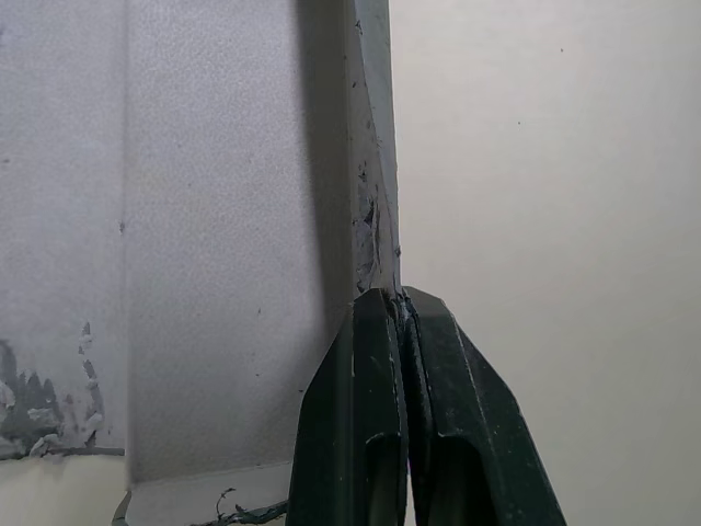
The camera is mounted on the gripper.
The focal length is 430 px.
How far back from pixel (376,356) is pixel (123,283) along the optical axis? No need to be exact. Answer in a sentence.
Measured from the camera, pixel (123,283) sits behind pixel (376,356) by 4 cm.
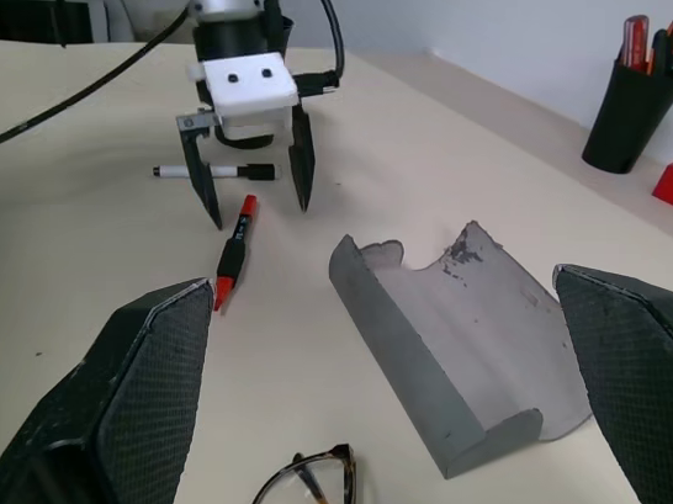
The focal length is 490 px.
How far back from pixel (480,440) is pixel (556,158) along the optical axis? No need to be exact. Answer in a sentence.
Measured from the camera, pixel (556,158) sits behind pixel (480,440) by 38 cm.
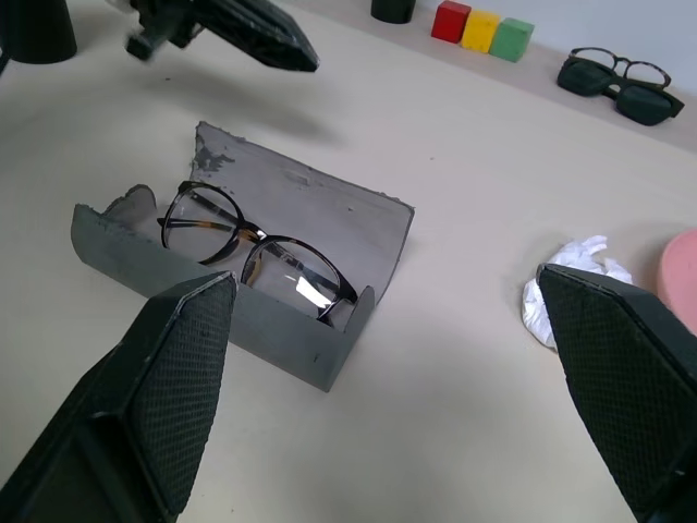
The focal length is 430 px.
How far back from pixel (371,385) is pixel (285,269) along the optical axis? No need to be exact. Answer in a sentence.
Measured from the camera, pixel (285,269) sits behind pixel (371,385) by 5 cm.
